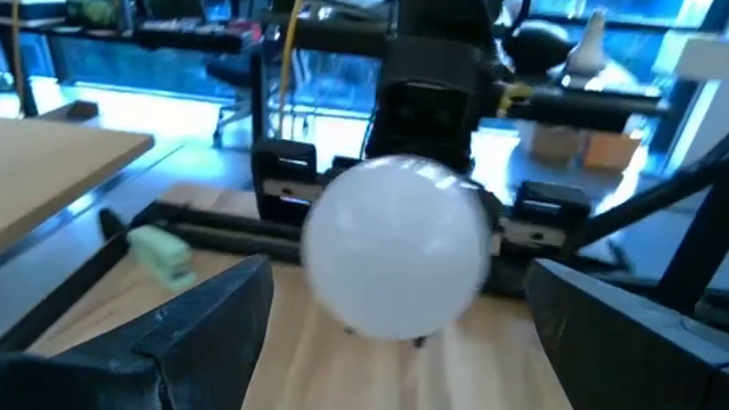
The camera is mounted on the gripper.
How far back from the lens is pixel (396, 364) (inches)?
It's about 18.5in away.
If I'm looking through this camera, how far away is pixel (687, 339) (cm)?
6.6cm.
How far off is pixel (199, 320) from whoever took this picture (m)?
0.069m, roughly.
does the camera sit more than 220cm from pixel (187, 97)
yes
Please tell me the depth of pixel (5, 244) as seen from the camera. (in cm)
51.0cm.
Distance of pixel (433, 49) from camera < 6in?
no
